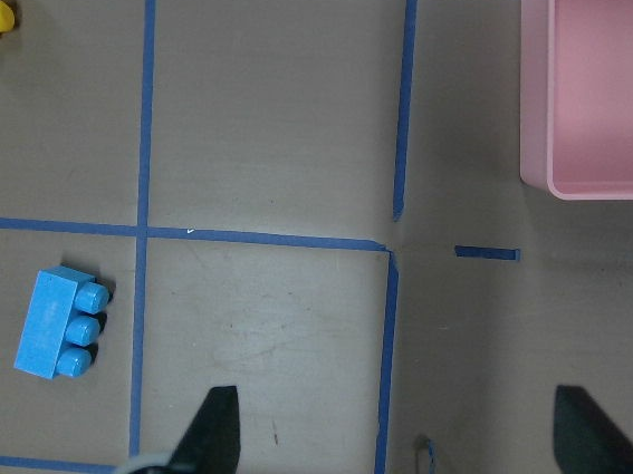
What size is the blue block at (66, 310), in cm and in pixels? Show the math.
Actual size ~ 9.9 cm
Edges: (48, 378), (77, 272)
Apparent size = sqrt((77 - 48)**2 + (378 - 272)**2) = 110 px
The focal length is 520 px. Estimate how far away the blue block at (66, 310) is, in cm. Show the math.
Distance from the camera = focal length * actual size / apparent size = 520 * 9.9 / 110 = 46.8 cm
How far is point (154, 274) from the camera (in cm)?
49.3
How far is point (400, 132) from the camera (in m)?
0.48
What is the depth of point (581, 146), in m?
0.47
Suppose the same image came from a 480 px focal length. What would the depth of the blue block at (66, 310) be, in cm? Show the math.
Distance from the camera = focal length * actual size / apparent size = 480 * 9.9 / 110 = 43.2 cm
